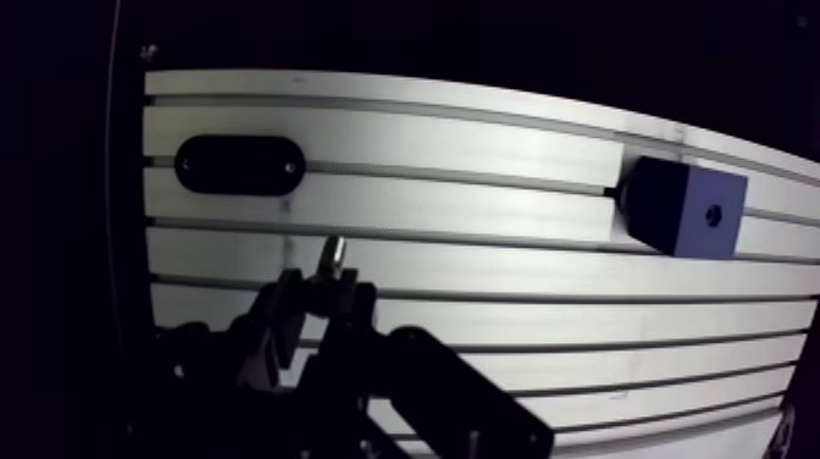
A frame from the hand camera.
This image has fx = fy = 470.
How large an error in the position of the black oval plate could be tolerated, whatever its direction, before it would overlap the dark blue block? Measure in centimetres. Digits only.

26.0

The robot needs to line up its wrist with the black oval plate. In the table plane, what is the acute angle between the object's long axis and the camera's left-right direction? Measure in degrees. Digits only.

4

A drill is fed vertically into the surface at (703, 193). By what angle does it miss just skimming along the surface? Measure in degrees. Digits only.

90

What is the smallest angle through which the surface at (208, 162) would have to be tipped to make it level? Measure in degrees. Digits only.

9

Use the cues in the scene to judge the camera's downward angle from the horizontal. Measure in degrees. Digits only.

75

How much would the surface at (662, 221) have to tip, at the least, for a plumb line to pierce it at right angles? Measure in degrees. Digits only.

87

